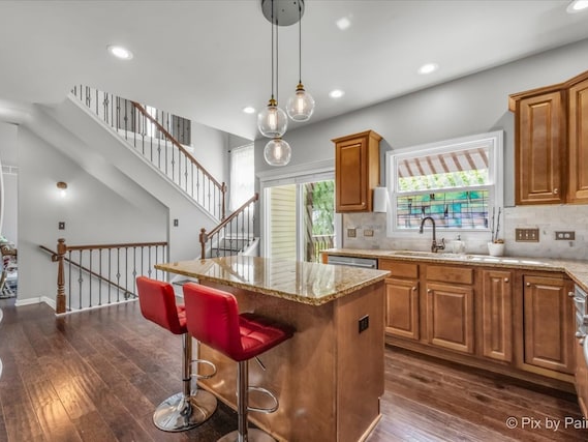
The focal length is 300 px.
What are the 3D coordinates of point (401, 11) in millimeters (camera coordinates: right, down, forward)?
(799, -1549, 2198)

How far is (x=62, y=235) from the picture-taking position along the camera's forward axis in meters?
5.02

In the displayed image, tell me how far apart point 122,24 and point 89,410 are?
112 inches

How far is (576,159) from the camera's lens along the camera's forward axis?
7.61ft

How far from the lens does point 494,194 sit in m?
3.01

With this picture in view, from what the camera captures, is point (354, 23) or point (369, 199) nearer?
point (354, 23)

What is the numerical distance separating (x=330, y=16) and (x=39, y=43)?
251cm

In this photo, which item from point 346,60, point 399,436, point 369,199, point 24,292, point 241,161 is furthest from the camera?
point 241,161

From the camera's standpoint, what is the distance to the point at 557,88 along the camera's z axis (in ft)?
7.95

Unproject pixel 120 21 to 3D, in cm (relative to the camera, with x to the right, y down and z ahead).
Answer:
(-134, -154, 230)

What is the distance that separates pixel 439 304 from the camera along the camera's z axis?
2721 mm

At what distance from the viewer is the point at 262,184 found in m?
5.22

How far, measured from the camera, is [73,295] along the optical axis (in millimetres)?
5321

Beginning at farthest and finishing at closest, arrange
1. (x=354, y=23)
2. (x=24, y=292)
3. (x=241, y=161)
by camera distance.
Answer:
(x=241, y=161) → (x=24, y=292) → (x=354, y=23)

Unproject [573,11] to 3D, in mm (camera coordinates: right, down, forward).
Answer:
(2093, -1565, 2214)

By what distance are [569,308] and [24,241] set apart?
21.9 feet

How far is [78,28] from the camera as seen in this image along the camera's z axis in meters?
2.39

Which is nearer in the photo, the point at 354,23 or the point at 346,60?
the point at 354,23

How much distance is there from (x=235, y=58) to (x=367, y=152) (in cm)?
178

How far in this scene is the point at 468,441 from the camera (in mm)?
1740

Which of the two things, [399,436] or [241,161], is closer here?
[399,436]

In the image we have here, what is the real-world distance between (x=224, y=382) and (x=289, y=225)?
10.7ft

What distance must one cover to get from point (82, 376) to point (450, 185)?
13.1 ft
